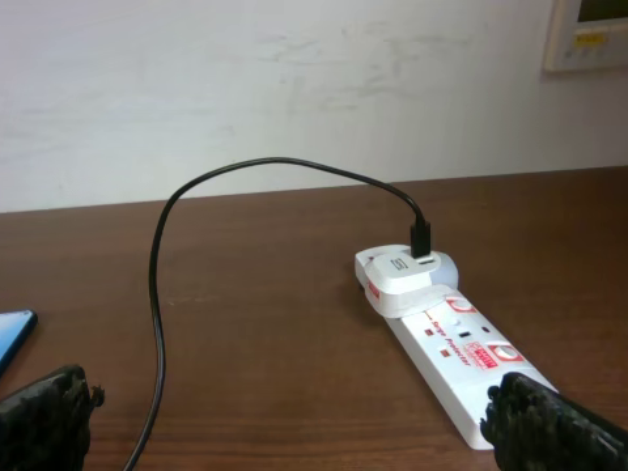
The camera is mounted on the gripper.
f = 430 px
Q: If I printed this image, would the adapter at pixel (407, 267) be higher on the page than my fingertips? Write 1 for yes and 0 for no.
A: 1
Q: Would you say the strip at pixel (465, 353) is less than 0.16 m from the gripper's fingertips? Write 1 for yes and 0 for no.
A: 0
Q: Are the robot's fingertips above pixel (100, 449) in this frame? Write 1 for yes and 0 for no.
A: 1
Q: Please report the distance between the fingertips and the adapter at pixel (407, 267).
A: Approx. 0.244 m
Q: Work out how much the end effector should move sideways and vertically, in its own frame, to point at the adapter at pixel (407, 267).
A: 0.083 m right and 0.086 m down
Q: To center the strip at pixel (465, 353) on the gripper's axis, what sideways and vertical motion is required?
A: 0.113 m right and 0.121 m down
